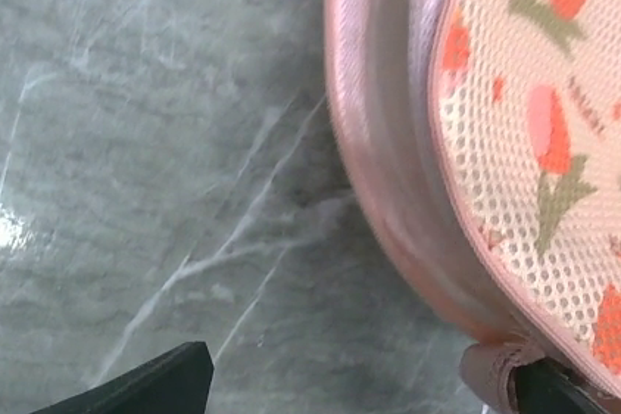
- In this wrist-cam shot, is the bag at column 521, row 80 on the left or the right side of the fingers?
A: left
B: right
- B
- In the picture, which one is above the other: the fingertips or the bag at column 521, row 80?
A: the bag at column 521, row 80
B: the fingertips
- A
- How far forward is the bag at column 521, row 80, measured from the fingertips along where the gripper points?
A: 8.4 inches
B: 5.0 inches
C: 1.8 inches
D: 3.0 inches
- C
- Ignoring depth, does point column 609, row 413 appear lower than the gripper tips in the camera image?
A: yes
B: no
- A
